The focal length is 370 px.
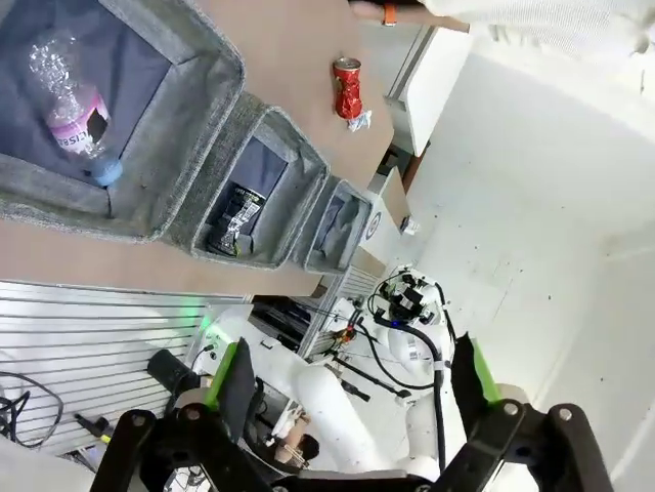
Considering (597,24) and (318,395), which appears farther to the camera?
(318,395)

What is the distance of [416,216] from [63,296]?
11.185 feet

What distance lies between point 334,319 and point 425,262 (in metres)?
1.770

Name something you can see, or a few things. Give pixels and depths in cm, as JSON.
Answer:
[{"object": "bottle", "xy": [72, 112], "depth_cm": 23.6}]

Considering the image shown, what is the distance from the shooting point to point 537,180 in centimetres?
299.1

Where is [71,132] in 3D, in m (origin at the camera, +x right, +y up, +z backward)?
(-0.221, 0.101, -0.247)

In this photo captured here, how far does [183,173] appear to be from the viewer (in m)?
0.369

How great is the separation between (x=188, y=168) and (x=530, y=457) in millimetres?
382

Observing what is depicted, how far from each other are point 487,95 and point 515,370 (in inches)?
97.74

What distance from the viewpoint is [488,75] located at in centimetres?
214.3

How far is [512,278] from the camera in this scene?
3.327m

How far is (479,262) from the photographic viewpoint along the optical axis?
11.238 feet

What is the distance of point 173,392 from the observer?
0.774 metres

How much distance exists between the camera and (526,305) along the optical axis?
3.245 m

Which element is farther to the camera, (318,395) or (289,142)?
(318,395)

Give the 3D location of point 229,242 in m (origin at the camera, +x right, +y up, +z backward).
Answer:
(-0.162, 0.016, -0.570)

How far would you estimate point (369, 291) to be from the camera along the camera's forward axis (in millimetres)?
2790

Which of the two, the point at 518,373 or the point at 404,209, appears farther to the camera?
the point at 518,373
